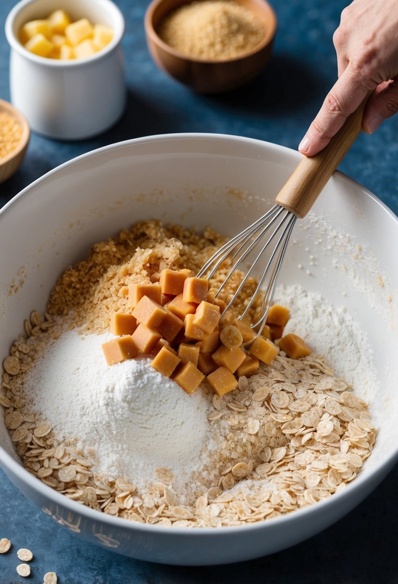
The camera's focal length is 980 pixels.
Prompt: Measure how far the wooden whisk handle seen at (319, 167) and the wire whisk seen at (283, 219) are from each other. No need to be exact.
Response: 0.04 m.

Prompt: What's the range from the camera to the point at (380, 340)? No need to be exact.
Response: 0.69 m.

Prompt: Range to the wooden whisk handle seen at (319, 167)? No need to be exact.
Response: 0.66 m.

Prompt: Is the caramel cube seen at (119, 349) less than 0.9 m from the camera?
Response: Yes.

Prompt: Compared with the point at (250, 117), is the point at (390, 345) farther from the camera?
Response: No.

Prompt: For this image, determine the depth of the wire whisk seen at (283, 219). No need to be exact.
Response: 0.66 m.

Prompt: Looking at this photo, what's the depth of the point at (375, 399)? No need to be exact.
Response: 0.67 m.

